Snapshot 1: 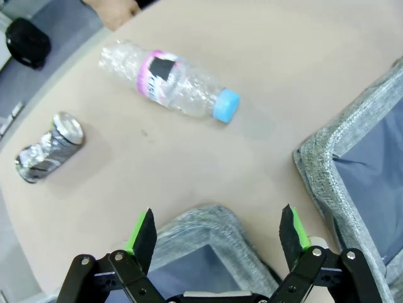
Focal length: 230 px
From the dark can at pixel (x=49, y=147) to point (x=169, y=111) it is 0.159 meters.
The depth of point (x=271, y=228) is 0.230 meters.
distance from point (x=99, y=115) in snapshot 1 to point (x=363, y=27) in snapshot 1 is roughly 0.392 meters
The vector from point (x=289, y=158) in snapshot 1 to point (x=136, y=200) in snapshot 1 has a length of 0.181 meters.
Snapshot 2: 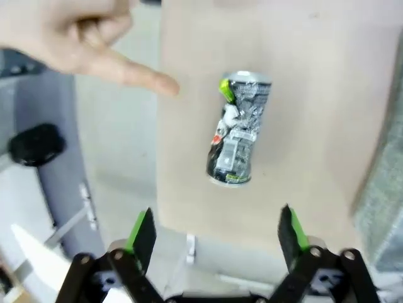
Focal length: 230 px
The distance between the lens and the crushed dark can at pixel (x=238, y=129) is 0.212 meters.
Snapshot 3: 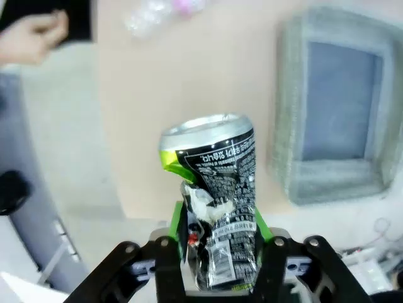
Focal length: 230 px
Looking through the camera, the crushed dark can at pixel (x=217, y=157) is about 0.107 meters away.
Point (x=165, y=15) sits 0.282 meters from the camera.
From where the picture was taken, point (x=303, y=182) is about 0.361 meters away.
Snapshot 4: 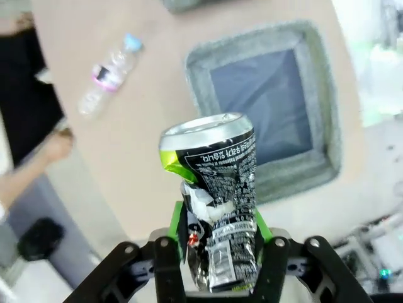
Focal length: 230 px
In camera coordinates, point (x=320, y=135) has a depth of 0.412 meters.
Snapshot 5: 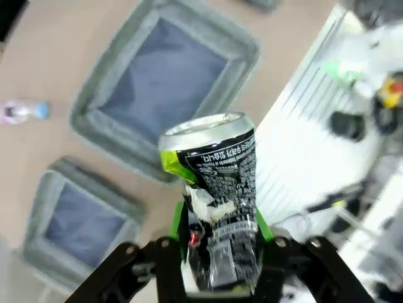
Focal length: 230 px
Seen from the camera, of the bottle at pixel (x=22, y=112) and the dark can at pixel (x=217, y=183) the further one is the bottle.
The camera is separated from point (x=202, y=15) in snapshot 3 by 0.284 meters.
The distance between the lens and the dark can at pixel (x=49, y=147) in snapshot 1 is 0.241 meters.
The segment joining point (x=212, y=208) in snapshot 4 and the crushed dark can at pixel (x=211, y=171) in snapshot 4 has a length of 0.021 meters.
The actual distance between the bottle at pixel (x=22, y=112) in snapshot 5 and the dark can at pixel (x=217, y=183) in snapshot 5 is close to 0.434 meters.
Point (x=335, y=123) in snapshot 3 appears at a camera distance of 0.335 meters.
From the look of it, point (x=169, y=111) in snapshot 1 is 0.263 meters from the camera.
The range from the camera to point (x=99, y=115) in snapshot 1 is 0.280 meters.
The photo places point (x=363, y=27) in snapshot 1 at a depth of 0.231 meters.
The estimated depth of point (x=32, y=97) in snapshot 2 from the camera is 1.470 meters.
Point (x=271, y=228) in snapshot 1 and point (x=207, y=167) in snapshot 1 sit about 0.096 meters from each other.
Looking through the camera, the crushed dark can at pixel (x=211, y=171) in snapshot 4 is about 0.112 meters away.
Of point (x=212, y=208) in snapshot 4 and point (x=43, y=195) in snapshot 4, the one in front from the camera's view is point (x=212, y=208) in snapshot 4.
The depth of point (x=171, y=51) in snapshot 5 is 0.388 meters.
